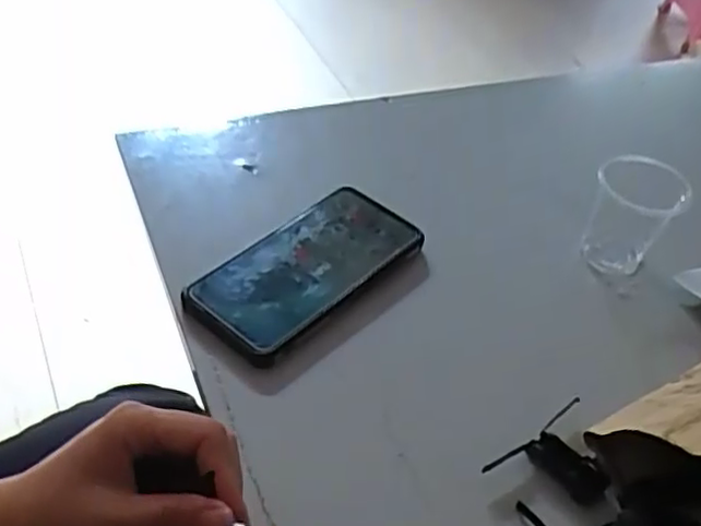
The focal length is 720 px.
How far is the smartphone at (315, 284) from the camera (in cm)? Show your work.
Edge pixels: (216, 333), (384, 205)
Physical span across the view: about 14.0 cm
Apparent span = sqrt((384 - 216)^2 + (333 - 205)^2) = 211 px
Distance = focal length * physical span / apparent span = 720 * 14.0 / 211 = 47.8 cm
